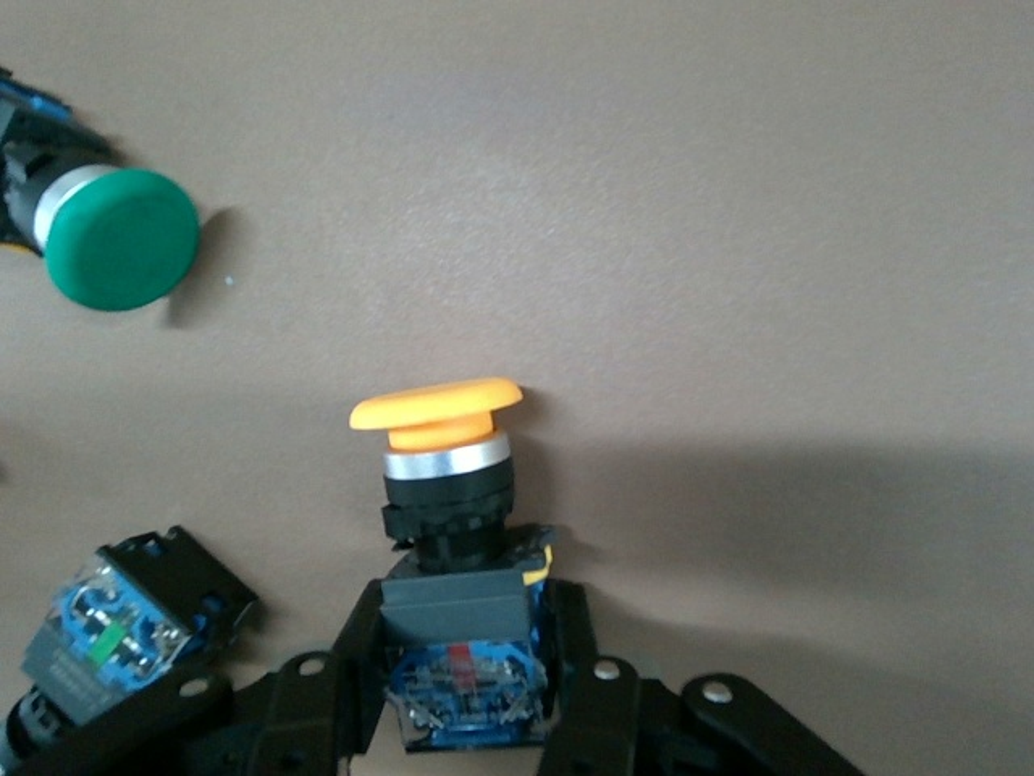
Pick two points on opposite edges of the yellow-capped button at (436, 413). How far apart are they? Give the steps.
Actual size ≈ 1.3 cm
Endpoints: (432, 387), (442, 448)
Size in pixels = √((442 − 432)² + (448 − 387)²) = 62 px
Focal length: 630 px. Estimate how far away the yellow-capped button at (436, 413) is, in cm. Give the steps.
Depth = focal length × actual size / size in pixels = 630 × 1.3 / 62 = 13.2 cm
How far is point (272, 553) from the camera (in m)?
0.171
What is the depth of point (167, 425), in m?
0.176
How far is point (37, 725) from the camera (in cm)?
15.4
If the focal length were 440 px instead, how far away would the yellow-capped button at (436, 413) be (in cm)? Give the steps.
Depth = focal length × actual size / size in pixels = 440 × 1.3 / 62 = 9.2 cm
